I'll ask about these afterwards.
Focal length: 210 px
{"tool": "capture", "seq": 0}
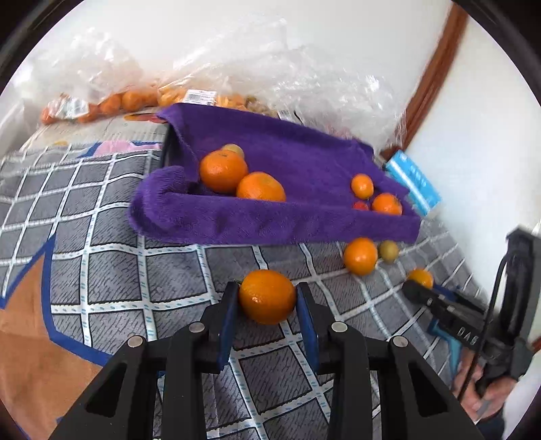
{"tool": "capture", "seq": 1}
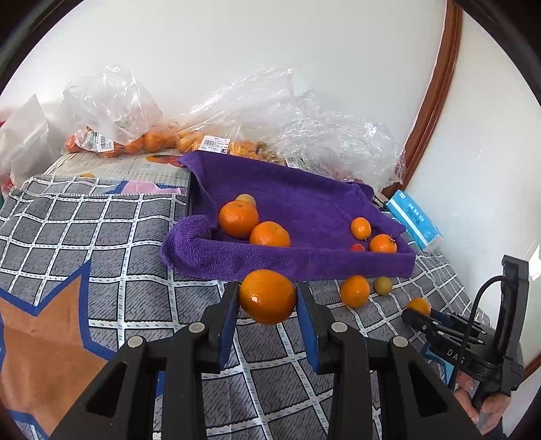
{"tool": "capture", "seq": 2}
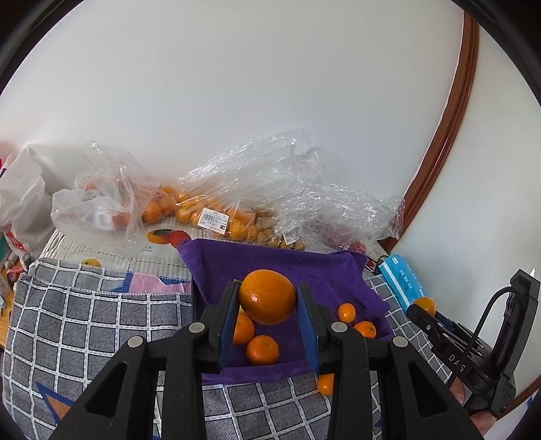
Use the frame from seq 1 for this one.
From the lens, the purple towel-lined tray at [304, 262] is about 18.7cm away.
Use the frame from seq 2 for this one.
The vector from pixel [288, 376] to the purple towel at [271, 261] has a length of 20.2cm.
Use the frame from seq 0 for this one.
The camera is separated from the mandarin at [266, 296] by 10.4cm.
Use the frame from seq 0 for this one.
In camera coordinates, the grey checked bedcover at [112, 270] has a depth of 9.9cm.
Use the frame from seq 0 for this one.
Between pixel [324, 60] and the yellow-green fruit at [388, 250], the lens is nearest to the yellow-green fruit at [388, 250].
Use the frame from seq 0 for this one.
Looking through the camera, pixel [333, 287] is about 15.6cm away.
